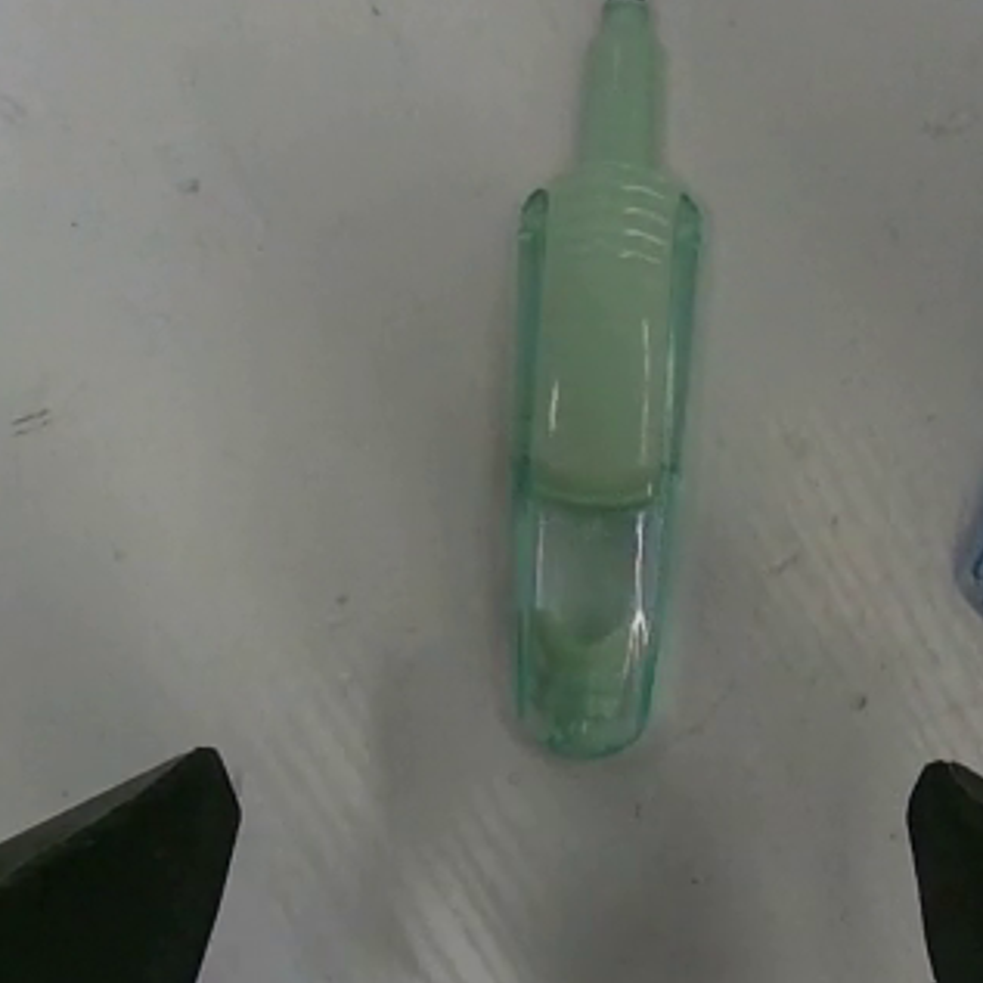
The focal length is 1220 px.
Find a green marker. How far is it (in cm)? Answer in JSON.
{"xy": [612, 234], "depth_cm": 18.0}
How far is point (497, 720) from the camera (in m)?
0.19
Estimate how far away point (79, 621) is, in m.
0.20
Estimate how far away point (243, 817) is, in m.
0.20
